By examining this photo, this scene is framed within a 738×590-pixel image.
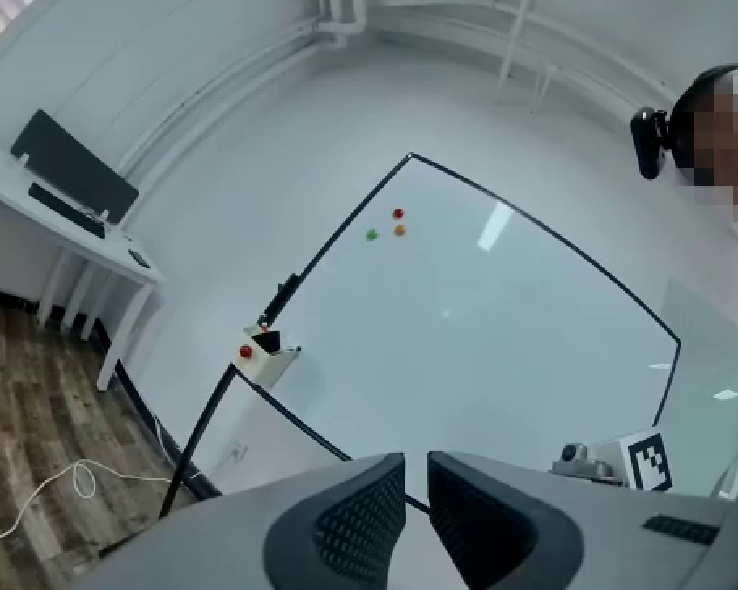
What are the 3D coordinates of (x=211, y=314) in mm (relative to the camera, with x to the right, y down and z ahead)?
(-801, 75, 1167)

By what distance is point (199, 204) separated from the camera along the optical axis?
147.7 centimetres

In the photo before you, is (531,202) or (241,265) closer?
(531,202)

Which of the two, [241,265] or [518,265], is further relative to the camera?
[241,265]

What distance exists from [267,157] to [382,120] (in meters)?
0.75

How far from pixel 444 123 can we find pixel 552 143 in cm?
63.0

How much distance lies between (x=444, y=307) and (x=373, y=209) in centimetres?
38.1

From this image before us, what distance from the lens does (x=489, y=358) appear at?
0.55 metres

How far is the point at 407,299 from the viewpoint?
641 mm

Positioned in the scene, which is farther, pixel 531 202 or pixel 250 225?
pixel 250 225

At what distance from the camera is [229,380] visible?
66.2cm

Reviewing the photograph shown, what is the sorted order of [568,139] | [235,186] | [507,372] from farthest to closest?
1. [235,186]
2. [568,139]
3. [507,372]

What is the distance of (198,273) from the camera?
128.1cm

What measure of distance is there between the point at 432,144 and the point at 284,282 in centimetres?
110.7

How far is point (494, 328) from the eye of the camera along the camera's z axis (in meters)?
0.57

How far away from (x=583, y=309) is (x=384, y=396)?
0.62m

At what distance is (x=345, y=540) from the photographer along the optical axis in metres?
0.05

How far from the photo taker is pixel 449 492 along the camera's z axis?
0.239 ft

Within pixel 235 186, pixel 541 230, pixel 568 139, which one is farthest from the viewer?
pixel 235 186

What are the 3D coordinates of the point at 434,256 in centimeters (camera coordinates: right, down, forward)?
(18.0, -11.2, 67.1)

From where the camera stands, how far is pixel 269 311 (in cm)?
69.5

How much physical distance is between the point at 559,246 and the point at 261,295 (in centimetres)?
110.9

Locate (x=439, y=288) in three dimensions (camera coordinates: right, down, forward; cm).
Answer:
(18.6, -2.0, 63.6)
